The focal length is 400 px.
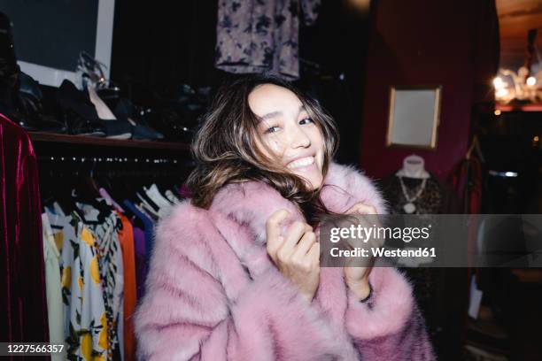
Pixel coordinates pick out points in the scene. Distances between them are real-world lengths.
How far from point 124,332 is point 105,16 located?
1.25 metres

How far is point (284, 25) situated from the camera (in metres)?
2.06

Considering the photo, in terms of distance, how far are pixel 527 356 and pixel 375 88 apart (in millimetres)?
1781

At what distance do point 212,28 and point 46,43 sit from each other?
2.92 ft

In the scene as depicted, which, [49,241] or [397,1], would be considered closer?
[49,241]

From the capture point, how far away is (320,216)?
98cm

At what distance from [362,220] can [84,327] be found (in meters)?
0.86

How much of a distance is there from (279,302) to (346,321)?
0.20 metres

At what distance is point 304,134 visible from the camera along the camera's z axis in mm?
911

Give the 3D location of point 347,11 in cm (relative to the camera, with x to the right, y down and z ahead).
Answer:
(49, -108, 255)

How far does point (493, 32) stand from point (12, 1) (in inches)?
83.4

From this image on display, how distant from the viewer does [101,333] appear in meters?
1.18

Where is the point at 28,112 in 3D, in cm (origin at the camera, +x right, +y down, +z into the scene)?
(-70, -19, 115)

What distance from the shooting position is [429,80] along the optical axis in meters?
2.49

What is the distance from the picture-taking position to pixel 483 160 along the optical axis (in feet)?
7.37

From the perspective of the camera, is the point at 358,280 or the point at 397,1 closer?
the point at 358,280

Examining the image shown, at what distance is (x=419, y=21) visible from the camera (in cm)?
251

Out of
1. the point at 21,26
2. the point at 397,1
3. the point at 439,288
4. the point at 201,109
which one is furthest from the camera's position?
the point at 397,1

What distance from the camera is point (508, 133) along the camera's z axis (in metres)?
1.97

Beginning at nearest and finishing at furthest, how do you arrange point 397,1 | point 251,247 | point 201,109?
point 251,247 < point 201,109 < point 397,1

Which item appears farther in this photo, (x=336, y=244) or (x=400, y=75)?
(x=400, y=75)

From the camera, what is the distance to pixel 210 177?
3.04ft

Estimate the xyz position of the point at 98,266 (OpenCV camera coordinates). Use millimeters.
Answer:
(-516, 259, 1196)
